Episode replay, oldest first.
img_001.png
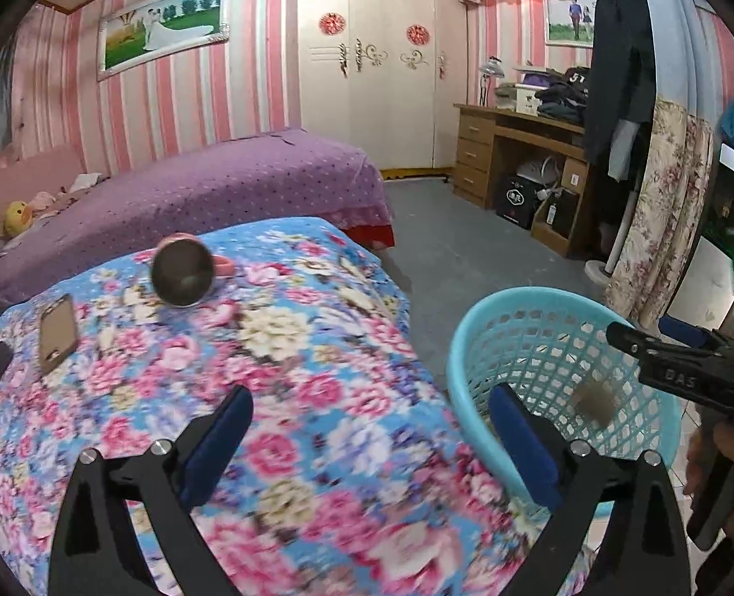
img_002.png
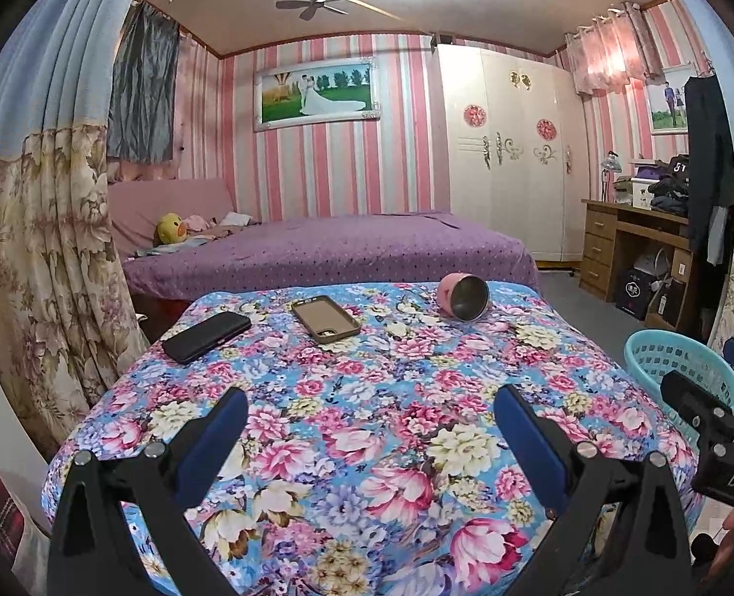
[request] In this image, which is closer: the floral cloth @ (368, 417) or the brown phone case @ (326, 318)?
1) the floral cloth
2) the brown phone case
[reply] 1)
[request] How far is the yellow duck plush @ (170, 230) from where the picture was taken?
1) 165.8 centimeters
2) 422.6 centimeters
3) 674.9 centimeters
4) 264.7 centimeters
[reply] 1)
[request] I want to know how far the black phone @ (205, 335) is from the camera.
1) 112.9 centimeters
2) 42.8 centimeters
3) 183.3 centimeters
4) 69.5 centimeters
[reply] 2)
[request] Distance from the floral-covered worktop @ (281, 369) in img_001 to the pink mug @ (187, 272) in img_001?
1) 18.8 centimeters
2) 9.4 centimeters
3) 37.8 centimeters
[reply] 1)
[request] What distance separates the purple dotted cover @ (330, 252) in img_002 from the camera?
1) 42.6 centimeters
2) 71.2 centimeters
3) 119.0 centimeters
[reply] 3)
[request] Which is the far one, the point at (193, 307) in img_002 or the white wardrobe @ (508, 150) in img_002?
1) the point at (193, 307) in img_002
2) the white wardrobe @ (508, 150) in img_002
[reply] 2)
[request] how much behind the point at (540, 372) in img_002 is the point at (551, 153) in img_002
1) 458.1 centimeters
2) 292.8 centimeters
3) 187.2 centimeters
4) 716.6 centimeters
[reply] 3)
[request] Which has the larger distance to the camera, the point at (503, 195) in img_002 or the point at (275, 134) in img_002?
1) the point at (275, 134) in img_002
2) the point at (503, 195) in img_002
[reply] 1)
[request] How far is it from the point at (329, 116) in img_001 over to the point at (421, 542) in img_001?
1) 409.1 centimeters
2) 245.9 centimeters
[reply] 2)
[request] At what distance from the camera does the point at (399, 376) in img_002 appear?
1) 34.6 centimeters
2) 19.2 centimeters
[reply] 1)
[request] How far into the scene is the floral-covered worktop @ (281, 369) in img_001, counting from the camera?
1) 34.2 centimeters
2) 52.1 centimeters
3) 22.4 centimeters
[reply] 3)
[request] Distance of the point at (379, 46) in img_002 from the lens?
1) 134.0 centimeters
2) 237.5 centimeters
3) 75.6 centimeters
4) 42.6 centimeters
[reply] 2)
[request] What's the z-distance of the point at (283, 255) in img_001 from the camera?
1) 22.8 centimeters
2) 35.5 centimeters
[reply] 2)
